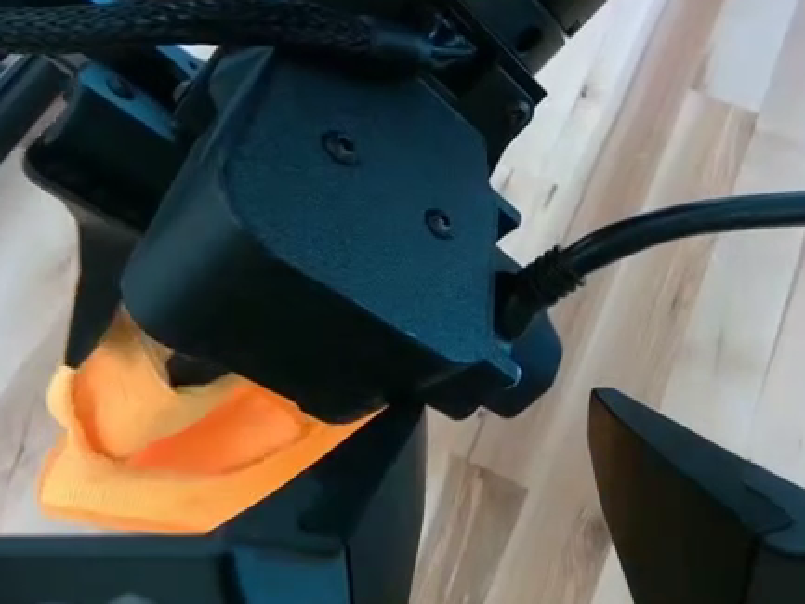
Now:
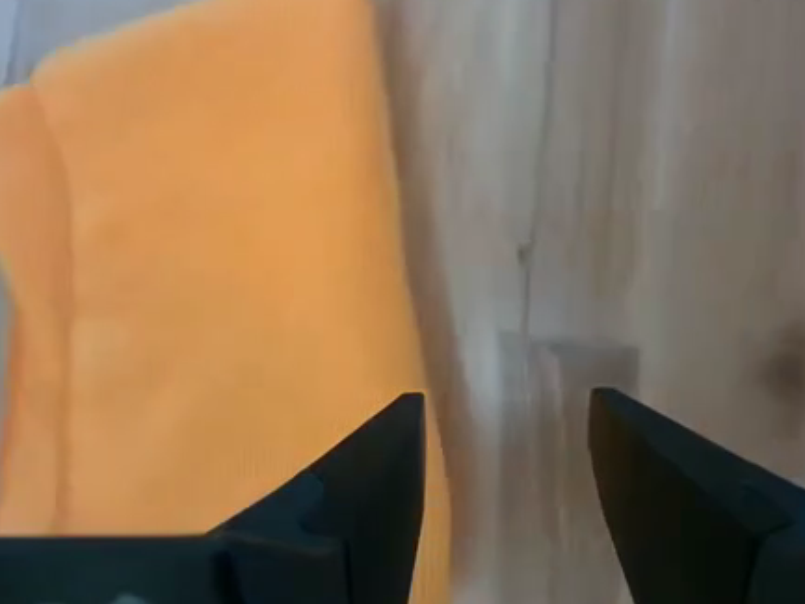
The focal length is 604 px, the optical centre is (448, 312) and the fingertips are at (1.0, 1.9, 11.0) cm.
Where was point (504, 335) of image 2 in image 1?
[454, 459]
